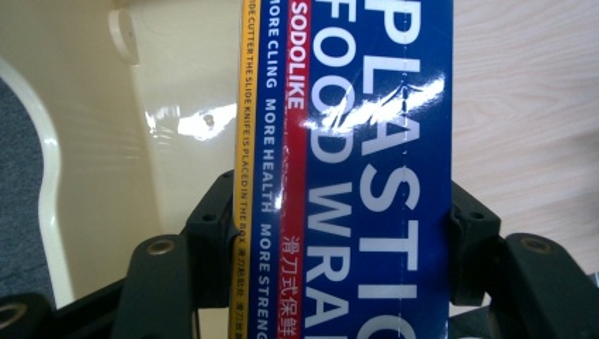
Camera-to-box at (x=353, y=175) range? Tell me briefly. 7.7 cm, roughly.
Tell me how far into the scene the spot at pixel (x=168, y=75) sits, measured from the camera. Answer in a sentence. The camera is 32.7 cm from the spot at pixel (x=168, y=75).
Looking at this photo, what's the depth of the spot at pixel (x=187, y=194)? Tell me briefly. Somewhere near 33.4 cm.
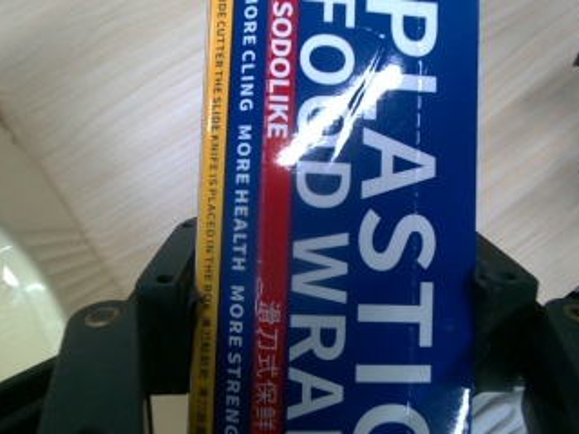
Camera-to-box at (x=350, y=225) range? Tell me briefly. 7.7 cm, roughly.
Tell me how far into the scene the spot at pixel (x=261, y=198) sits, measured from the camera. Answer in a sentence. The camera is 7.7 cm from the spot at pixel (x=261, y=198).
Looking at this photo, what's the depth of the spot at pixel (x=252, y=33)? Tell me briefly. Somewhere near 7.8 cm.
